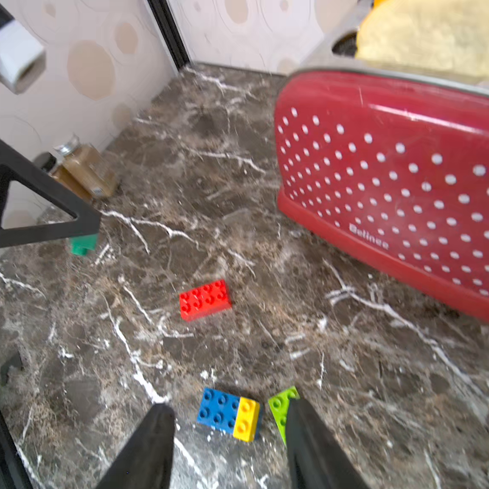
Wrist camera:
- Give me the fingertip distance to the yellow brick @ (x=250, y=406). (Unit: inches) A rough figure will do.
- That's about 8 inches.
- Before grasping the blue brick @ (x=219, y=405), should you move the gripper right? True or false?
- False
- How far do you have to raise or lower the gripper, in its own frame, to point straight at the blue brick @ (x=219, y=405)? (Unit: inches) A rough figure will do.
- The up/down offset of the blue brick @ (x=219, y=405) from the tool axis, in the tool frame, is 7 inches down.
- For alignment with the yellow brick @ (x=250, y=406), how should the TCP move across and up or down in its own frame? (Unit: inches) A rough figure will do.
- Move 1 inch to the right and 7 inches down.
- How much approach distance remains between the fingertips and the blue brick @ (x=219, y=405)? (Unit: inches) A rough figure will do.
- Estimated 5 inches.
